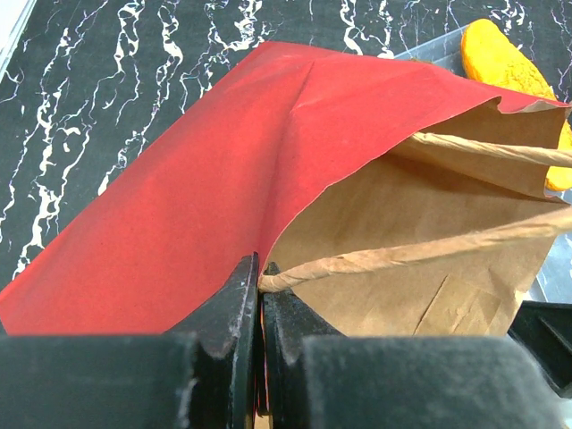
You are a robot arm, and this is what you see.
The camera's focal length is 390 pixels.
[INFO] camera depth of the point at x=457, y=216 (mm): 224
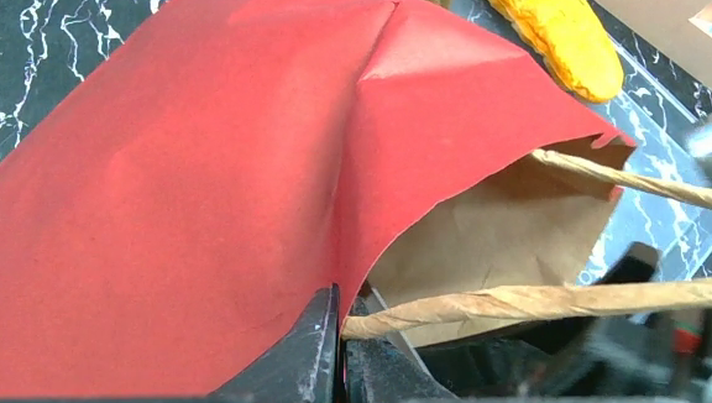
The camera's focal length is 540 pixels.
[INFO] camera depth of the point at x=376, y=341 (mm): 103
